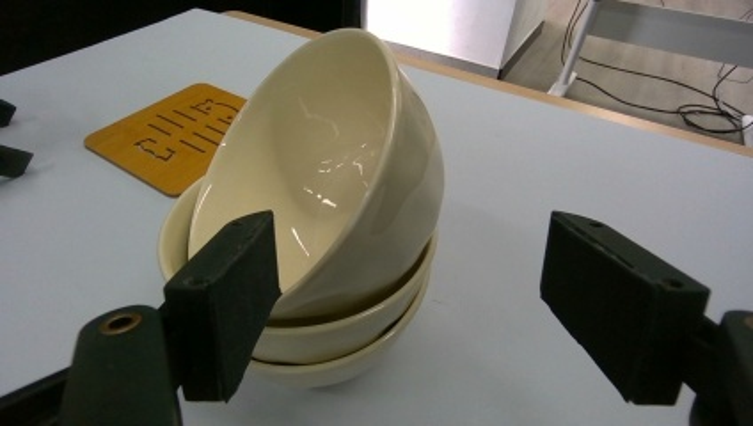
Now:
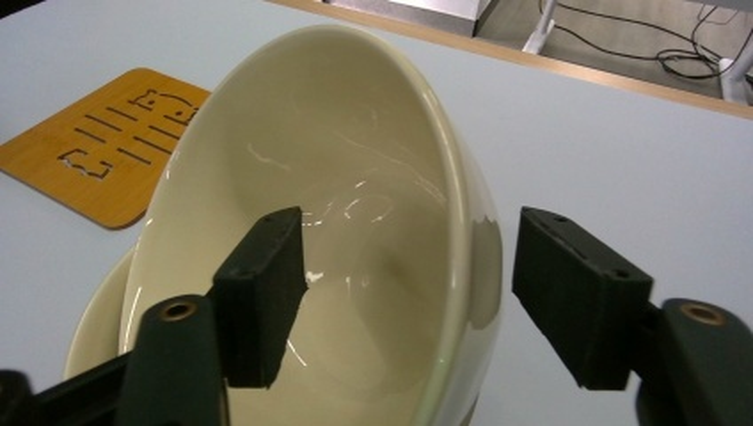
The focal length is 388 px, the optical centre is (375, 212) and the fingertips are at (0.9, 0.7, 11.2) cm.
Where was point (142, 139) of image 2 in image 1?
[199, 134]
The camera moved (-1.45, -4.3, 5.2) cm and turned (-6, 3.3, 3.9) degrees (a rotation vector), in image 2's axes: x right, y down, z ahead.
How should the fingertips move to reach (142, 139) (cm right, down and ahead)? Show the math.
In image 1: (199, 134)
Lens distortion: small
Without the rotation = (199, 134) rotated by (6, -3.3, -3.9) degrees = (160, 101)
Shift in y = 101 − 139 = -38 px
Pixels from centre = 101 − 212 = -111 px
Depth = (focal length × move down − pixels from centre × move ahead) ÷ shift = (388 × (-4.3) − (-111) × 5.2) ÷ (-38) = (-1668.4 − (-577.2)) ÷ (-38) = -1091.2 ÷ (-38) = 28.7 cm
Right of the camera ≈ -17.4 cm
Down from the camera ≈ -5.5 cm
Offset = (right, down, depth) − fingertips = (-17.4, -5.5, 28.7) − (0.9, 0.7, 11.2) = (-18.3, -6.2, 17.5) cm
Is that point where the fingertips would close? no
